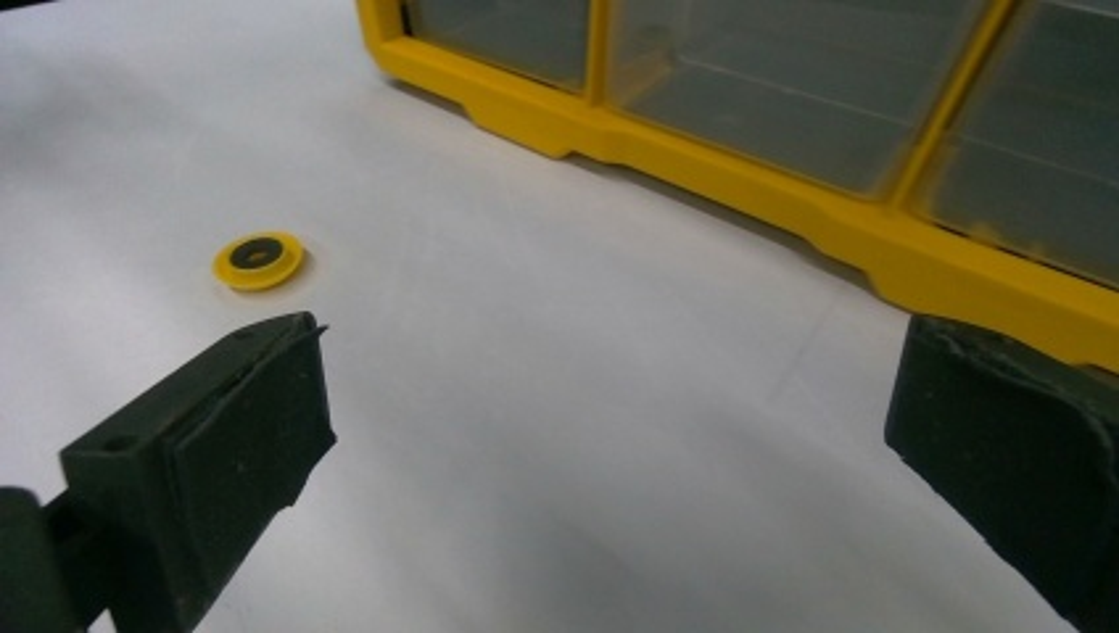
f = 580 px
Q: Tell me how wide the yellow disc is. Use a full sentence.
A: From the image, the width of the yellow disc is estimated at 2.9 cm.
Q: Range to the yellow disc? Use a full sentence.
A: From the lens, the yellow disc is about 19.6 cm away.
